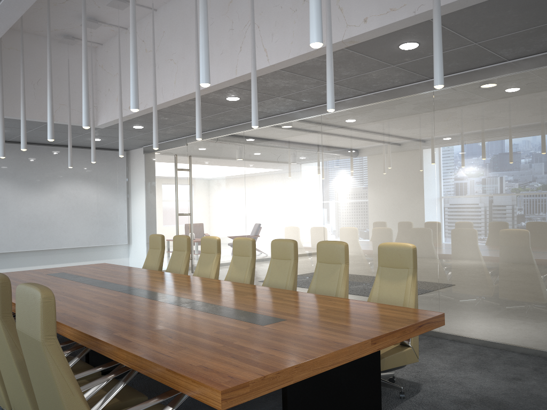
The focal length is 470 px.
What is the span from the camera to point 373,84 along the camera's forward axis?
6.60 meters

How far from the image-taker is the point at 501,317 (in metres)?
5.81

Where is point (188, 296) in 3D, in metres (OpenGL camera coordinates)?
(-0.90, -0.96, -4.98)

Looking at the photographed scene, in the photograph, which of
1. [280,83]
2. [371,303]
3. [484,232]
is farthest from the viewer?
[280,83]

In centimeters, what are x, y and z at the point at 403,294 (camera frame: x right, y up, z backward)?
(131, -90, -479)

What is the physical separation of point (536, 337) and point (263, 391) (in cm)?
438

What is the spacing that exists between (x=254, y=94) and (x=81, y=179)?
845 centimetres

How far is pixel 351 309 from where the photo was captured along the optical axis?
4.12 m

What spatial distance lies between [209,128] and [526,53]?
20.1 ft

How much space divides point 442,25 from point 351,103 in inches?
114

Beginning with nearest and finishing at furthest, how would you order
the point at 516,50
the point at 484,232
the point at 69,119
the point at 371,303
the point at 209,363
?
the point at 209,363 < the point at 371,303 < the point at 516,50 < the point at 484,232 < the point at 69,119

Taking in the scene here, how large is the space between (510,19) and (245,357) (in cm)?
389

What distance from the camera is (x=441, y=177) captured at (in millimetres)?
6360

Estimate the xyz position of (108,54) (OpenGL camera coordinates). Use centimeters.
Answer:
(-305, 279, -875)

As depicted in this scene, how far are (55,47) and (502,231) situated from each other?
802 centimetres

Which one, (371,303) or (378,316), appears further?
(371,303)

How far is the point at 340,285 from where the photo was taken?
5.28m

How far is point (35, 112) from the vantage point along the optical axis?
838cm

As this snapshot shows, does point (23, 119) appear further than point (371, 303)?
Yes

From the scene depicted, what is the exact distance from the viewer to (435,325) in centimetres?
378

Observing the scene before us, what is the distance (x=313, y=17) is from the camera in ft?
8.06

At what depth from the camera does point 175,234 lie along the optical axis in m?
11.2

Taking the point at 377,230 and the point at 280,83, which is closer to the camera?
the point at 280,83
